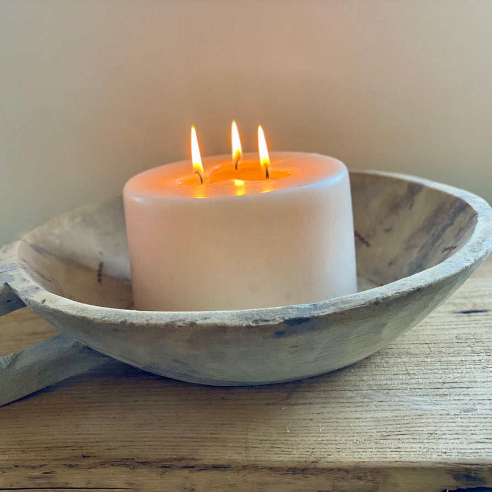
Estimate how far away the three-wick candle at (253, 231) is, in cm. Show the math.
Endpoints: (126, 231), (353, 231)
Actual size ~ 16.5 cm
Size in pixels = 353 - 126 = 227 px
Focal length ~ 550 px
Depth = focal length * actual size / size in pixels = 550 * 16.5 / 227 = 40.0 cm
